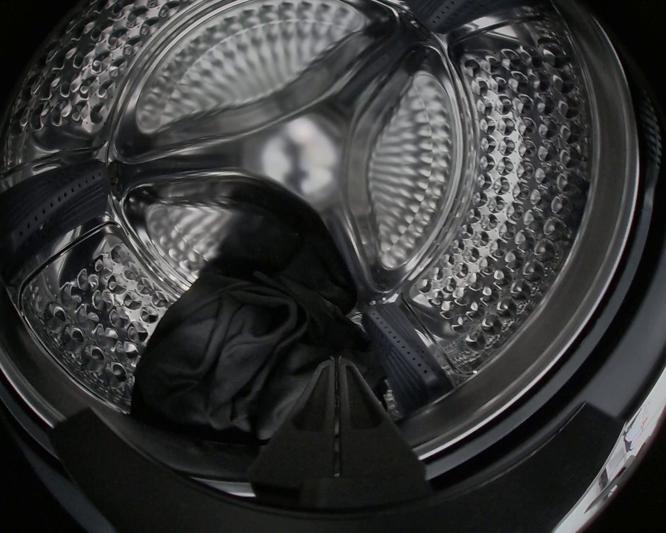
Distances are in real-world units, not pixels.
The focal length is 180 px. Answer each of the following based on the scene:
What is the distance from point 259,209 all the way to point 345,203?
95 millimetres

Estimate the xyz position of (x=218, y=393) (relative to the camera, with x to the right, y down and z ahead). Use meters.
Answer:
(-0.084, 0.094, 0.101)

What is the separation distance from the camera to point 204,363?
0.367 feet

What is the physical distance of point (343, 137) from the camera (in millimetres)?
154

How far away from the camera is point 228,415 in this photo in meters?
0.093

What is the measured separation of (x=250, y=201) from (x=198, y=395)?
0.612 ft

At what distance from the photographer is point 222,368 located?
0.370ft

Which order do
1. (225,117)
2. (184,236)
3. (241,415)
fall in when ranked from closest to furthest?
(241,415) → (225,117) → (184,236)

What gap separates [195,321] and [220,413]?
80 mm

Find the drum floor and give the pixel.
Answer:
(90,312)

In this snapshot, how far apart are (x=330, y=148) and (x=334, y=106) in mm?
42

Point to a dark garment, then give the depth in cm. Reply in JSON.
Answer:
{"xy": [236, 347], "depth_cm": 12.3}

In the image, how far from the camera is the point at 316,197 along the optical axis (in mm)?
183

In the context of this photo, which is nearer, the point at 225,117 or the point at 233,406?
the point at 233,406

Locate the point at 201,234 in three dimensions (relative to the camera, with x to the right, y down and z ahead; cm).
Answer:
(-16.2, -3.9, 18.9)

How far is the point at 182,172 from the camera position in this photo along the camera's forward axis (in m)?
0.146

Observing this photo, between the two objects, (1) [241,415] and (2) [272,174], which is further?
(2) [272,174]

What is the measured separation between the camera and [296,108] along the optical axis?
0.130 metres

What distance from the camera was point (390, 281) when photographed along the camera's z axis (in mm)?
285
